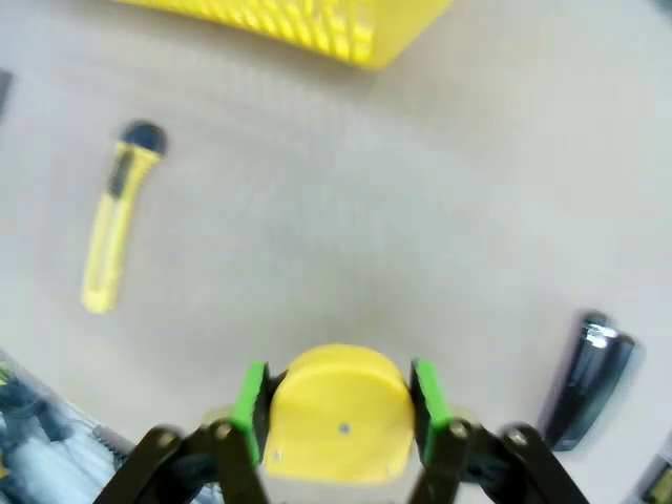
Q: Which is closer to where the photo was taken from, the tape measure near <336, 413> or the utility knife near <113, 232>? Reply in plain English.
A: Going with the tape measure.
Q: Where along the depth axis is the black stapler near <587, 394>, counting from the camera? Reply in plain English.
A: Looks like 8.9 inches.
Q: From where this photo was taken, how far away is the spot at <597, 63>? Reply in plain English.
A: Depth: 8.6 inches.
Q: If I drew a straight line from the tape measure near <336, 413> to the spot at <647, 202>, how long would it be? Reply in plain English.
A: Just about 11.8 inches.
Q: Could you estimate how far the spot at <465, 34> is from the camera? Reply in plain English.
A: Its depth is about 8.6 inches.
Q: How far is the spot at <647, 202> from me, looking through this camera? Reply in plain English.
A: 9.3 inches.
Q: How far from the camera would you say the spot at <87, 275> is? Reply in plain English.
A: Roughly 10.0 inches from the viewpoint.
